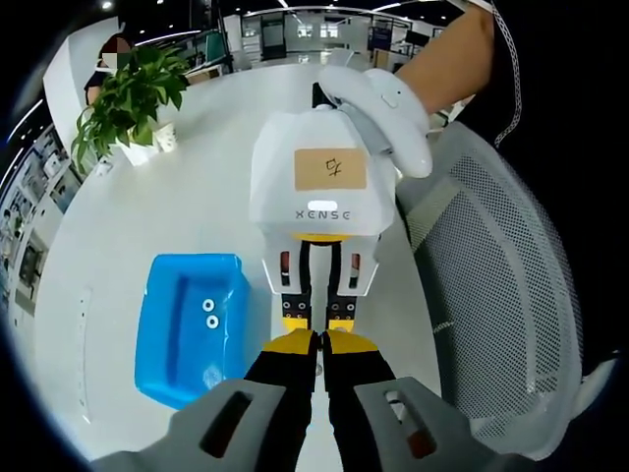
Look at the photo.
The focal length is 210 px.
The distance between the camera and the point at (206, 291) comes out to 8.8 inches.
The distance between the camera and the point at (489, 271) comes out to 7.0 inches.
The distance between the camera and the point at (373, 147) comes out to 3.0 inches.
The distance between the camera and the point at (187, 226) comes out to 11.2 inches.
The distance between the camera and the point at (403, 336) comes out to 7.8 inches.
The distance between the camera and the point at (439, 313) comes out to 9.0 inches.
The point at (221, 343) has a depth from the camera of 7.5 inches.
